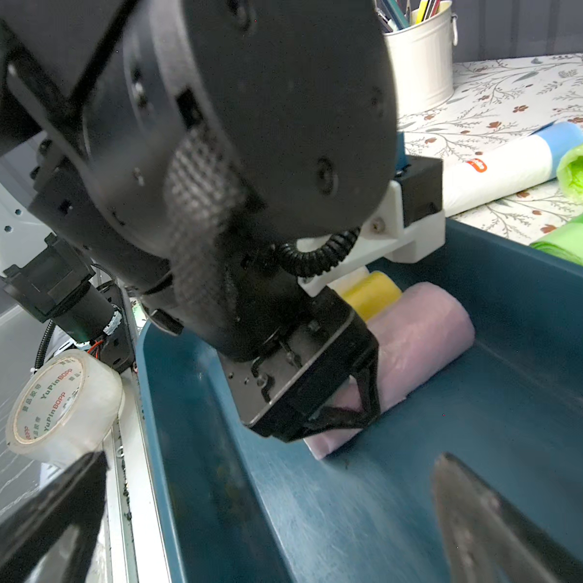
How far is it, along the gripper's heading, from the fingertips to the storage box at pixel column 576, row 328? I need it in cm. 9.0 centimeters
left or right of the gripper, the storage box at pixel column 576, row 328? Right
